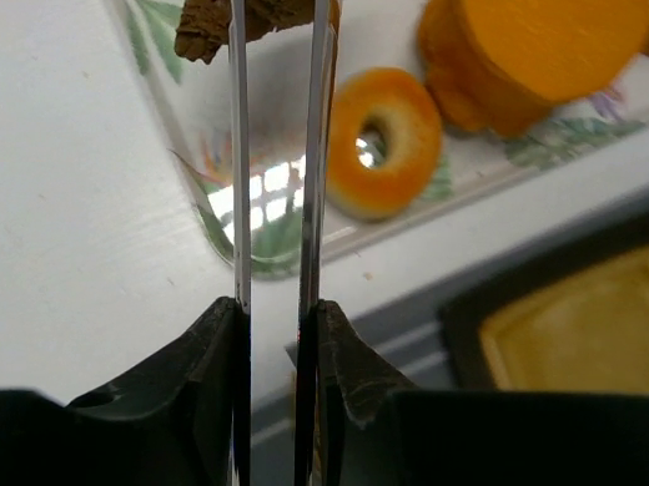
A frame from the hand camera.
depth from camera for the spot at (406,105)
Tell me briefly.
The camera sees the spot at (406,105) at a depth of 0.31 m.
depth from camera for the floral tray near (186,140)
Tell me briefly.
From where the picture was taken, the floral tray near (186,140) is about 0.34 m away.
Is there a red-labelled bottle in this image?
no
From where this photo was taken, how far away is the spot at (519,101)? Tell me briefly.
The estimated depth of the spot at (519,101) from the camera is 0.29 m.
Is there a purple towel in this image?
no
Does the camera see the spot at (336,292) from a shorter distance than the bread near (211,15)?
no
